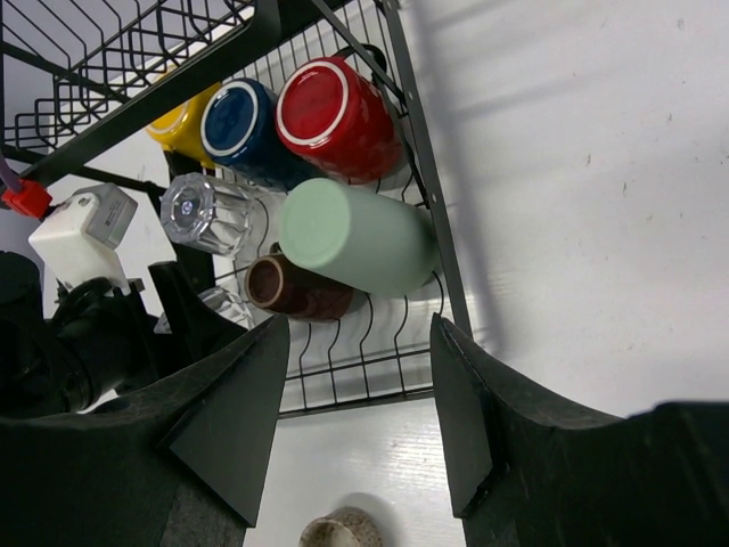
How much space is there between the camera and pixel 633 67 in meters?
0.35

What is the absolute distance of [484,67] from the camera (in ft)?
1.35

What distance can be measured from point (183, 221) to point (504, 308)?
0.983 feet

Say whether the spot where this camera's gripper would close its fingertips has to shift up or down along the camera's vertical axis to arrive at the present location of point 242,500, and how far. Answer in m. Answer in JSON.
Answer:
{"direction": "down", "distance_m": 0.033}

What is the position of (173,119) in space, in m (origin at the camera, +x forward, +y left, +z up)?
(0.436, 0.196, 0.149)

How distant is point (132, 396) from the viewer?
0.08m

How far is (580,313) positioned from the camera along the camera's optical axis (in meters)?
0.35

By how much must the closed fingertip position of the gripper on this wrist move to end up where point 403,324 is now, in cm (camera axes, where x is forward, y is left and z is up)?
(26.1, -3.3, -3.0)

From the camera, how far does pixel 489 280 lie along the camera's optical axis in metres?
0.39

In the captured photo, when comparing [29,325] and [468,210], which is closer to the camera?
[29,325]

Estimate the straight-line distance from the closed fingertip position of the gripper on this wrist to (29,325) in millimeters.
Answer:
185

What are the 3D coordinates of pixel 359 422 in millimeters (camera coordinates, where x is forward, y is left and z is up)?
(436, 14, -147)

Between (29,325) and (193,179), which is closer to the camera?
(29,325)

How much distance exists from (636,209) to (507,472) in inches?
13.65

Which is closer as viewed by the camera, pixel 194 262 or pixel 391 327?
pixel 391 327

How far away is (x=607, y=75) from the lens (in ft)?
1.19

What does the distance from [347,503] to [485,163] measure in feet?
1.14

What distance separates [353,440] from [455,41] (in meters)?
0.40

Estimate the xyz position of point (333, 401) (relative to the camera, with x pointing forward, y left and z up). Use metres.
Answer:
(0.446, 0.040, -0.130)

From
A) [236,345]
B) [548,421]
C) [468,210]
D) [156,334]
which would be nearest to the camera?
[548,421]

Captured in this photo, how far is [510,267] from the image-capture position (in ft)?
1.26

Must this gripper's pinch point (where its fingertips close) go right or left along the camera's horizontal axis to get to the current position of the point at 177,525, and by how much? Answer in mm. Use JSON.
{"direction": "left", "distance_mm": 27}

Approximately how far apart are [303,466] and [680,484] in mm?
477

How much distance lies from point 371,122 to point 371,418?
270mm

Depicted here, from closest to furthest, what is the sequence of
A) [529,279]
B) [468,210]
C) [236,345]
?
1. [236,345]
2. [529,279]
3. [468,210]

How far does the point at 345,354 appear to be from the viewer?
1.436 ft

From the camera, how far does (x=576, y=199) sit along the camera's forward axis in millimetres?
365
